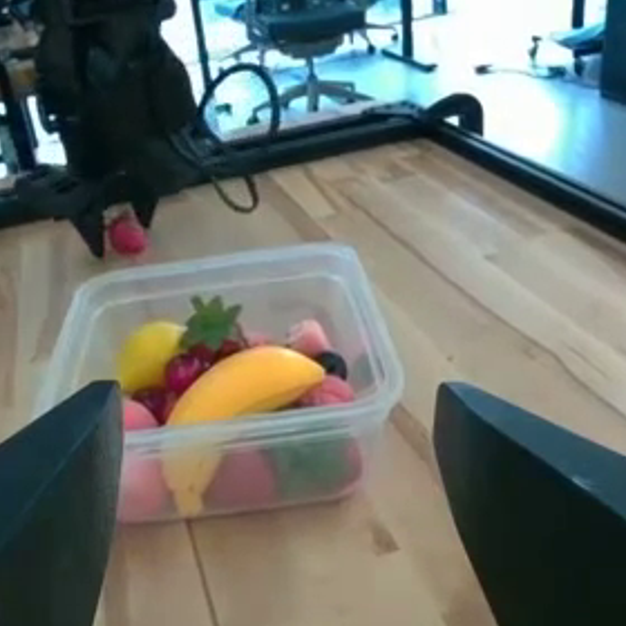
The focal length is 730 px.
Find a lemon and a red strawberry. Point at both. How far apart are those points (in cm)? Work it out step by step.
Lemon: at (150, 347), depth ≈ 42.1 cm
Red strawberry: at (244, 481), depth ≈ 33.0 cm
Offset across the image ≈ 7.5 cm
Depth offset = 42.1 − 33.0 = 9.1 cm
Total distance = √(offset across the image² + depth offset²) = √(7.5² + 9.1²) = 11.8 cm
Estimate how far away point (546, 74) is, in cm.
366.2
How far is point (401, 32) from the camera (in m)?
3.805
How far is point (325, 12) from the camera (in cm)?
339.1
